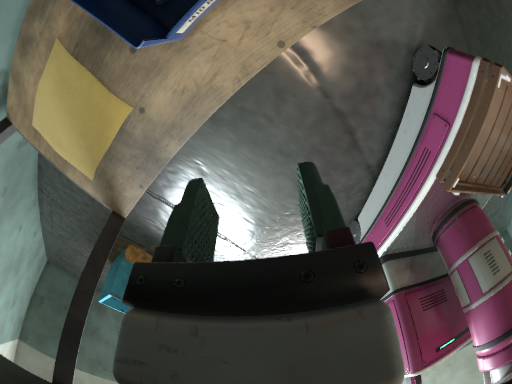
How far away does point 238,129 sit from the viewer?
579mm

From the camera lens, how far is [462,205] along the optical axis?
0.402 meters

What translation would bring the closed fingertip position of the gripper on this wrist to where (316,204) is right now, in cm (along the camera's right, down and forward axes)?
(2.8, 0.5, -4.2)

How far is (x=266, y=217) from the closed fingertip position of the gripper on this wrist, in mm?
711

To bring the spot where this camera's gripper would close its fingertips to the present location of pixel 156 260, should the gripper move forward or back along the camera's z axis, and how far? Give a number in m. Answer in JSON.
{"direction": "back", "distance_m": 0.053}

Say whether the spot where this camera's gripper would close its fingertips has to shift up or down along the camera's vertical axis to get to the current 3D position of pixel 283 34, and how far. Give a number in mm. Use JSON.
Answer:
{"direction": "up", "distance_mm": 217}

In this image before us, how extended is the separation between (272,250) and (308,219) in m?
0.954

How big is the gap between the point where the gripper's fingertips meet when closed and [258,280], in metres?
0.076

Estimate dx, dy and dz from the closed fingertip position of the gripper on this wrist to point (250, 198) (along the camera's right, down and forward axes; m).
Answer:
(-0.019, 0.024, 0.631)

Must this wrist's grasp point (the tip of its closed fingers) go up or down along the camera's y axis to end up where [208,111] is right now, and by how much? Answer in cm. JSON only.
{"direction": "up", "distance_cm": 12.8}

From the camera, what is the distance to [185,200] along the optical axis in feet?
0.351

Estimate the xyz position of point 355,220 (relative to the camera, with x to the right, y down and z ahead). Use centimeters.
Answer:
(44.1, 12.6, 82.9)

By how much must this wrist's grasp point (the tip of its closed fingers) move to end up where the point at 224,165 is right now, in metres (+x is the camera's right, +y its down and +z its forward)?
(-0.102, -0.088, 0.532)

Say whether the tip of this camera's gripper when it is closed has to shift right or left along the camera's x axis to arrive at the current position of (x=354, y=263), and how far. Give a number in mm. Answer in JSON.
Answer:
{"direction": "right", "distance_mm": 33}

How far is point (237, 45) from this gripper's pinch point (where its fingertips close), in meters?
0.229

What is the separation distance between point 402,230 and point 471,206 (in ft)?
0.870

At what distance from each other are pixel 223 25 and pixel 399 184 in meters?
0.611

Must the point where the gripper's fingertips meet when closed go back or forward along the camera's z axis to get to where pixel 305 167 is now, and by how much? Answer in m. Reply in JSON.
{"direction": "back", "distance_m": 0.022}

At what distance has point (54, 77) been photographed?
21.1 centimetres

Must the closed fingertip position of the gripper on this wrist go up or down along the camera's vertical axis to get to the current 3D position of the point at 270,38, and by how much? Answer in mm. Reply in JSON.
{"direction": "up", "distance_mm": 212}
